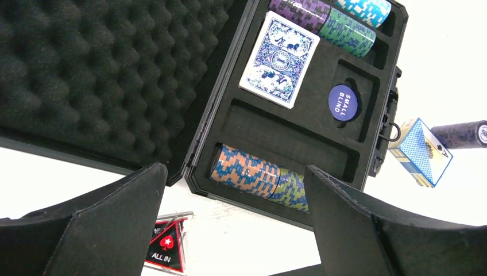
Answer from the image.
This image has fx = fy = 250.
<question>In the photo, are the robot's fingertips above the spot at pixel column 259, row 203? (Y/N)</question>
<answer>Y</answer>
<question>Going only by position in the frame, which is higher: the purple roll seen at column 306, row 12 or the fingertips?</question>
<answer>The purple roll seen at column 306, row 12</answer>
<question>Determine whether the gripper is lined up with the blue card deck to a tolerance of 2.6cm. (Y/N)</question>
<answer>N</answer>
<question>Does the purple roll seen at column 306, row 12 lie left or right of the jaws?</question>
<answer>Right</answer>
